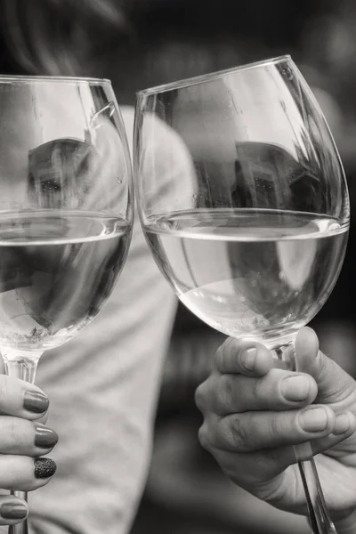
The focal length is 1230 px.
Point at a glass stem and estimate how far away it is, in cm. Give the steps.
Position in the image: (306, 457)
Endpoints: (279, 343), (322, 533)
Size in pixels = √((322 - 279)² + (533 - 343)²) = 195 px
Real size ≈ 8.8 cm
Depth = focal length × real size / size in pixels = 1230 × 8.8 / 195 = 55.5 cm
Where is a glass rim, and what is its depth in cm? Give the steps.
Position in the image: (209, 76)
Endpoints: (136, 95), (289, 56)
Size in pixels = √((289 - 136)² + (95 - 56)²) = 158 px
Real size ≈ 6.7 cm
Depth = focal length × real size / size in pixels = 1230 × 6.7 / 158 = 52.2 cm
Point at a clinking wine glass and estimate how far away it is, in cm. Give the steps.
Position in the image: (247, 209)
Endpoints: (215, 74), (319, 533)
Size in pixels = √((319 - 215)² + (533 - 74)²) = 471 px
Real size ≈ 19.8 cm
Depth = focal length × real size / size in pixels = 1230 × 19.8 / 471 = 51.7 cm
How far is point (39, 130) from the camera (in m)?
0.519
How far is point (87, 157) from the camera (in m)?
0.526
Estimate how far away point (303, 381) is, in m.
0.576
